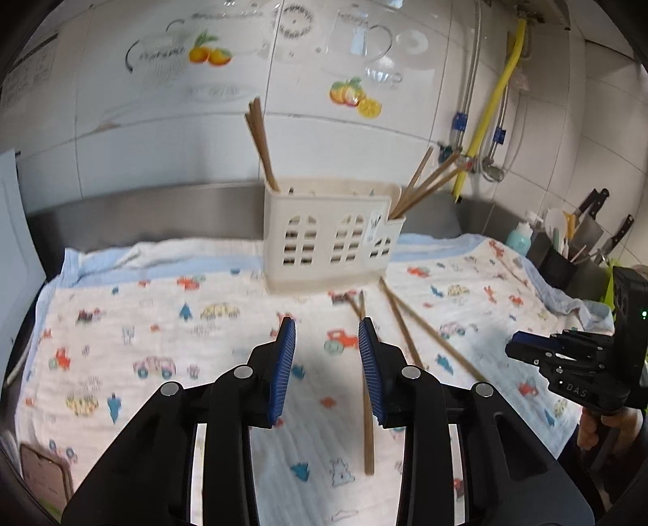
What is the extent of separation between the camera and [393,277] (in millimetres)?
406

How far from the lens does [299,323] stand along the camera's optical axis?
29.5cm

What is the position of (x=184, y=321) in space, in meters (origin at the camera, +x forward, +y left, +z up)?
(0.260, 0.172, -0.073)

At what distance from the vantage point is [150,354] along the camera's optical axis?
0.210m

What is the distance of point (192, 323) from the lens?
0.261 meters

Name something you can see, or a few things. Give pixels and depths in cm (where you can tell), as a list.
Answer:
- phone (45, 474)
- cartoon-print cloth (162, 324): 24.8 cm
- cream utensil holder (332, 239): 30.5 cm
- knife holder (563, 263)

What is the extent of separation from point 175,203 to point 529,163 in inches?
32.41

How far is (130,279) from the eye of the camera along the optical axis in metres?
0.290

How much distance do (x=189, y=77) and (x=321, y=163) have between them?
0.266 m

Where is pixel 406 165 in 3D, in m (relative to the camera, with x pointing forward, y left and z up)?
(0.462, -0.161, 0.195)

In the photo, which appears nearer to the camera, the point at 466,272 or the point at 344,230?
the point at 344,230

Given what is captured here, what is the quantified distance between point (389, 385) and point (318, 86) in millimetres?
402

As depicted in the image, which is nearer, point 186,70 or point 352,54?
point 186,70

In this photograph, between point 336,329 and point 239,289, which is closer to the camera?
point 336,329

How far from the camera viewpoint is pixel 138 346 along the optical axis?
0.696 ft

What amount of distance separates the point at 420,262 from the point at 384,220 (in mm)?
182

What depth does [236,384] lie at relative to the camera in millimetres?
68

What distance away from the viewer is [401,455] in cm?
17.1
